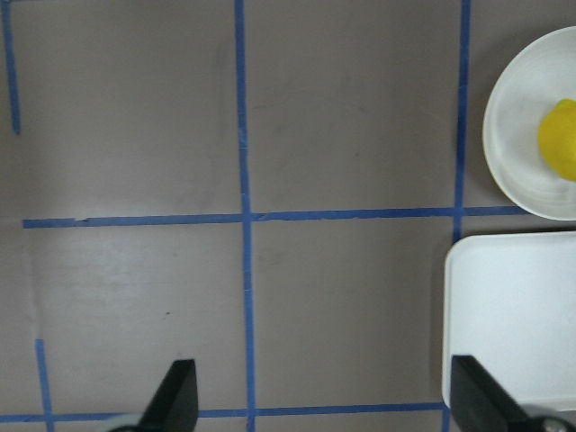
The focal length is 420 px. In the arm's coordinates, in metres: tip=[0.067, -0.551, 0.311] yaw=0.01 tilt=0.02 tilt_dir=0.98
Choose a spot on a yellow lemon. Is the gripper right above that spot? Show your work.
Yellow lemon: pixel (556, 132)
Where the gripper would land: (298, 241)
Offset right in the image ≈ 0.255 m
Offset up in the image ≈ 0.109 m
Image right, in the arm's axes = (cos(yaw), sin(yaw)) = (cos(0.01), sin(0.01)) = (1.000, 0.010)
Image up, in the arm's axes = (-sin(yaw), cos(yaw)) = (-0.010, 1.000)
Move = offset right × image right + offset up × image up = 0.255 × (1.000, 0.010) + 0.109 × (-0.010, 1.000) = (0.254, 0.112) m
New position = tip + move = (0.067, -0.551) + (0.254, 0.112) = (0.321, -0.439) m
Distance to move = √(0.254² + 0.112²) = 0.278 m
Lined up (within 0.02 m)? 0.278 ≥ 0.02, so no
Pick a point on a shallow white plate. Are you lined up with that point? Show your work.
Shallow white plate: pixel (538, 78)
Where the gripper would land: (298, 241)
Offset right in the image ≈ 0.261 m
Offset up in the image ≈ 0.170 m
Image right, in the arm's axes = (cos(yaw), sin(yaw)) = (cos(0.01), sin(0.01)) = (1.000, 0.010)
Image up, in the arm's axes = (-sin(yaw), cos(yaw)) = (-0.010, 1.000)
Move = offset right × image right + offset up × image up = 0.261 × (1.000, 0.010) + 0.170 × (-0.010, 1.000) = (0.259, 0.173) m
New position = tip + move = (0.067, -0.551) + (0.259, 0.173) = (0.326, -0.378) m
Distance to move = √(0.259² + 0.173²) = 0.311 m
Lined up (within 0.02 m)? 0.311 ≥ 0.02, so no
